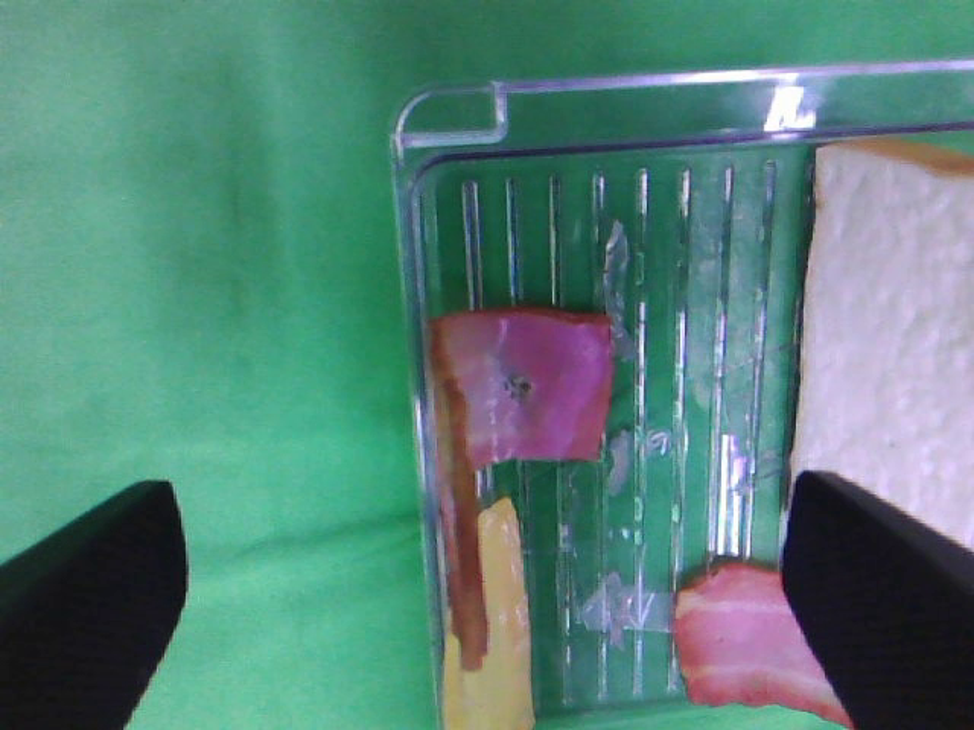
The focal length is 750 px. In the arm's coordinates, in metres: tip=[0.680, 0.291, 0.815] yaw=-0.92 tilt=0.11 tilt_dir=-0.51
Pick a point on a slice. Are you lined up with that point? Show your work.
Slice: pixel (888, 338)
Where the gripper would land: (450, 366)
Gap right in the picture: about 0.097 m
Gap up in the picture: about 0.015 m
Picture right, in the arm's axes = (cos(yaw), sin(yaw)) = (cos(-0.92), sin(-0.92)) = (0.606, -0.796)
Picture up, in the arm's axes = (-sin(yaw), cos(yaw)) = (0.796, 0.606)
Move = gap right * picture right + gap up * picture up = 0.097 * (0.606, -0.796) + 0.015 * (0.796, 0.606) = (0.071, -0.068) m
Goal = tip + move = (0.680, 0.291) + (0.071, -0.068) = (0.751, 0.223) m
Distance to move = sqrt(0.071^2 + (-0.068)^2) = 0.098 m
Lined up (within 0.02 m)? 0.098 >= 0.02, so no
